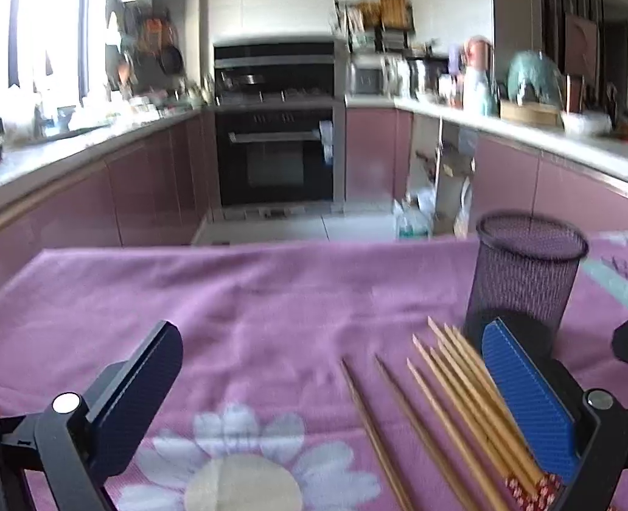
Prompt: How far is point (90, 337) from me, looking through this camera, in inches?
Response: 10.8 inches

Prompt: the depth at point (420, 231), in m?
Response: 1.814 meters

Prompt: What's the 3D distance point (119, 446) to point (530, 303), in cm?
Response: 24.0 centimeters

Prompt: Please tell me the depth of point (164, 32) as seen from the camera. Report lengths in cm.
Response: 217.7 centimeters

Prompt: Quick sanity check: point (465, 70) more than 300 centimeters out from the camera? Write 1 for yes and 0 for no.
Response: 0

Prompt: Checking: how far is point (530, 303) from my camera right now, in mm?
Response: 219 millimeters

